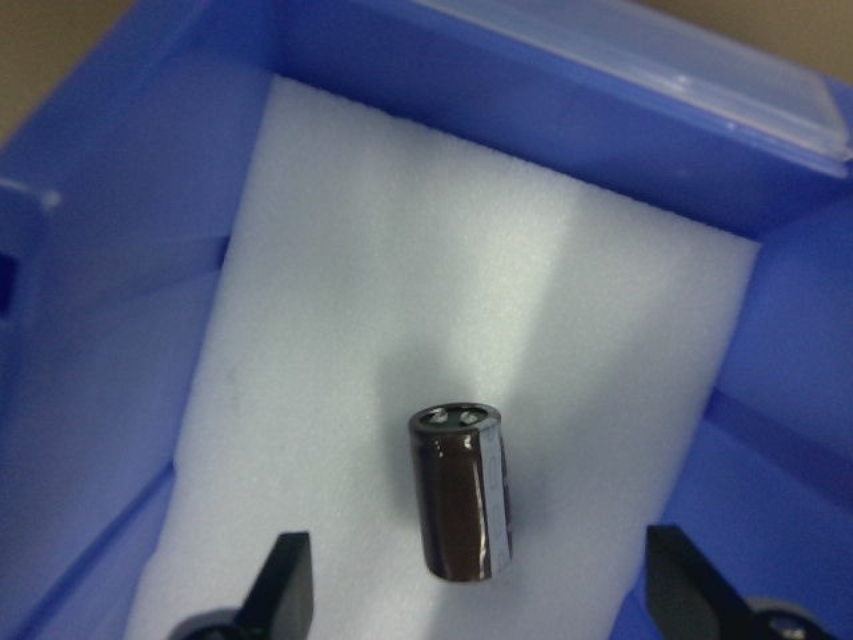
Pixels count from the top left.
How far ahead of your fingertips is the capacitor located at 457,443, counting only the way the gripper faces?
It's 1.7 in.

